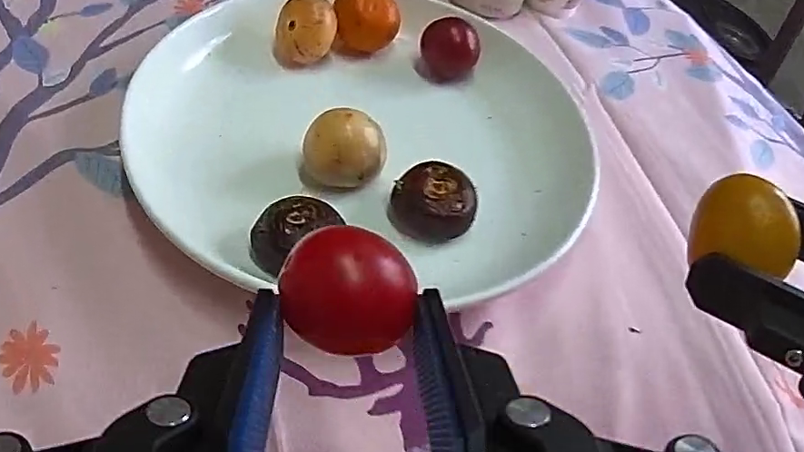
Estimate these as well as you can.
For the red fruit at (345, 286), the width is 1 inch.
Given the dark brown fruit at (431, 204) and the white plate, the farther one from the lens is the white plate.
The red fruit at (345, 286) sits 4 inches from the camera.
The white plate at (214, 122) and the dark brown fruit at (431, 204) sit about 5 inches from each other.
